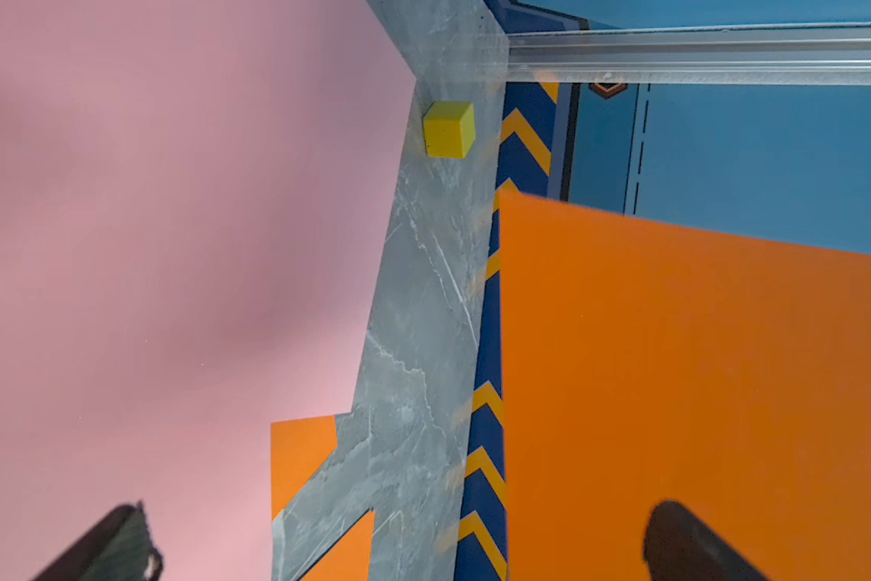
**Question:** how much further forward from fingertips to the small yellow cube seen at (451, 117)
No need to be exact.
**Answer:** 30 centimeters more.

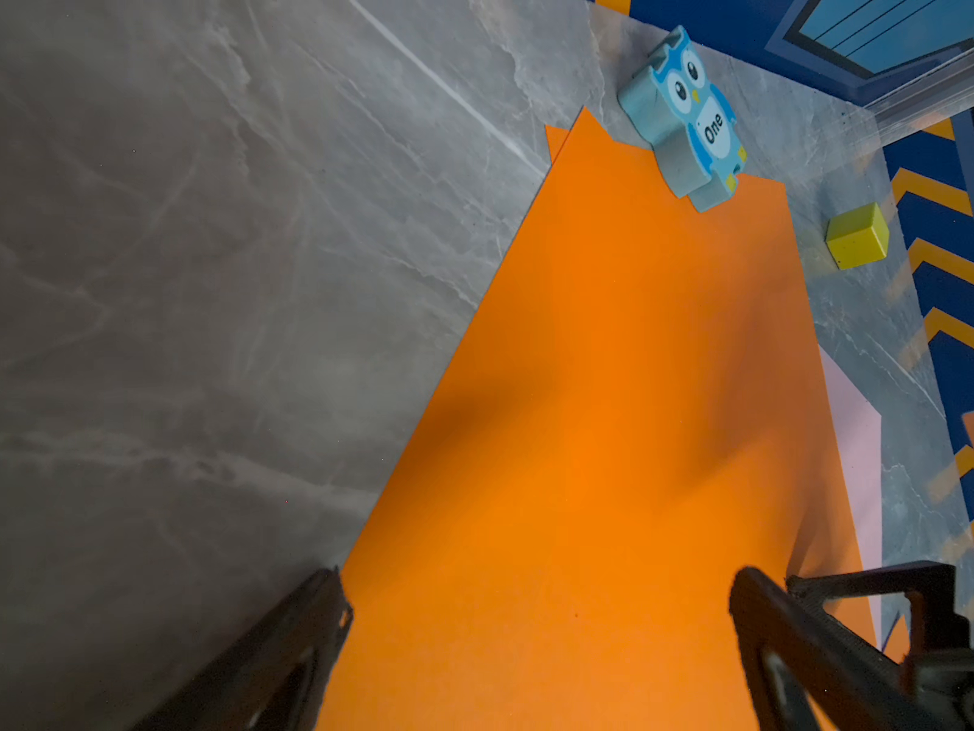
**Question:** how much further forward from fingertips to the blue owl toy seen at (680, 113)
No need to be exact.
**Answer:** 15 centimeters more.

